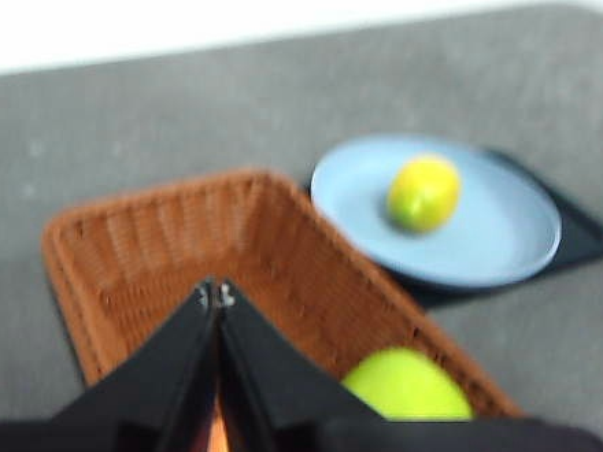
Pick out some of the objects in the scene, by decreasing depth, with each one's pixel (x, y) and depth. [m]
1. blue plate: [505, 229], 0.533 m
2. yellow fruit: [425, 192], 0.504 m
3. brown plastic basket: [118, 266], 0.460 m
4. yellow fruit: [399, 384], 0.309 m

